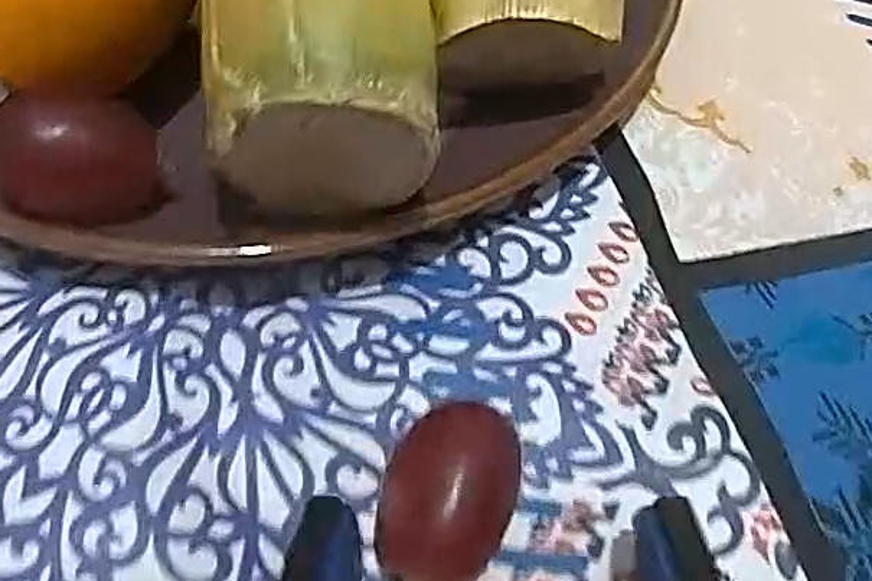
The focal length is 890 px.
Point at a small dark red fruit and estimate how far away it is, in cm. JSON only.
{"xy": [448, 485], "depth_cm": 11.8}
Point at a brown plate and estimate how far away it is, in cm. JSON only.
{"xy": [497, 146], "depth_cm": 14.8}
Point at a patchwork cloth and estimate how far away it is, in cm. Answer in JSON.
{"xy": [849, 231], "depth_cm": 17.8}
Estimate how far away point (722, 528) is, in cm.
13.4
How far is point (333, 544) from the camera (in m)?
0.105
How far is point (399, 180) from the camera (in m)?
0.127
